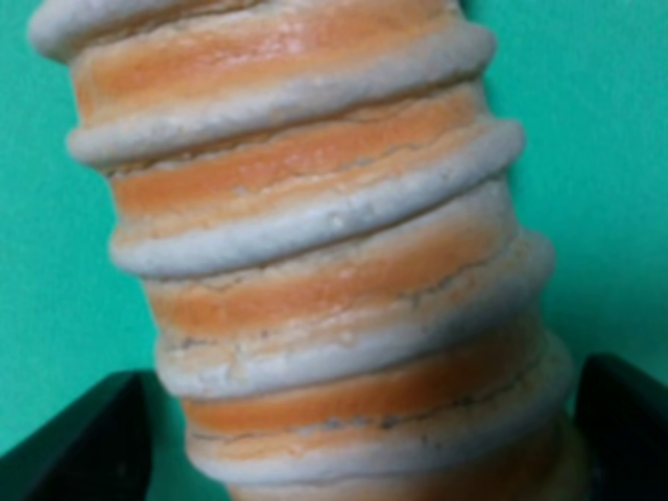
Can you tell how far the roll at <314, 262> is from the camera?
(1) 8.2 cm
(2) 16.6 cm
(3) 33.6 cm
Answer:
(1)
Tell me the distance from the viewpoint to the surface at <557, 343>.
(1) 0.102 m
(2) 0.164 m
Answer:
(1)
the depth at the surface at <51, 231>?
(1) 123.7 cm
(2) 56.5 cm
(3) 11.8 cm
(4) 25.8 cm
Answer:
(3)
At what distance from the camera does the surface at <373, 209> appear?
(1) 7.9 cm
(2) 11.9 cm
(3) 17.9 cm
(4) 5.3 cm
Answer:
(1)
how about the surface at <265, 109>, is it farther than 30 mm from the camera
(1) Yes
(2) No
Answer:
(1)
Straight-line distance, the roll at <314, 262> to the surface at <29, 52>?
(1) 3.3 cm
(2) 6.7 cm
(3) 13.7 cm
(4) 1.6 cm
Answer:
(2)
